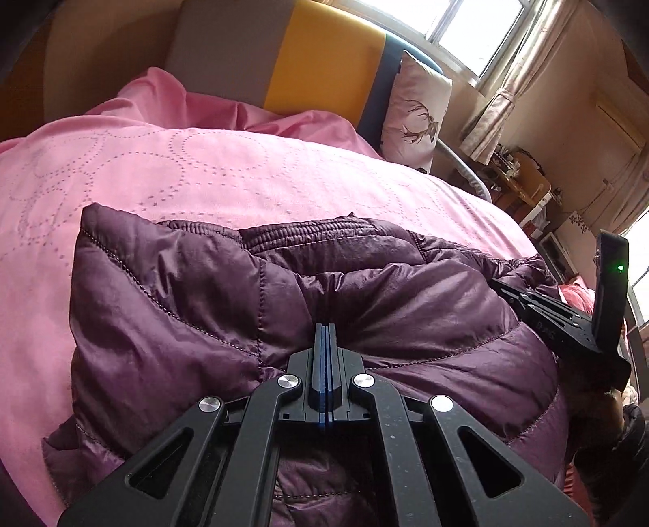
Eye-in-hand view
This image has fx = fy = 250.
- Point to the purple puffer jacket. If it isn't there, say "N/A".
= <203, 308>
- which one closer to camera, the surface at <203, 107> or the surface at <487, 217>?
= surface at <487, 217>
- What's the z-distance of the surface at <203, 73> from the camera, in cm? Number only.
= 56.1
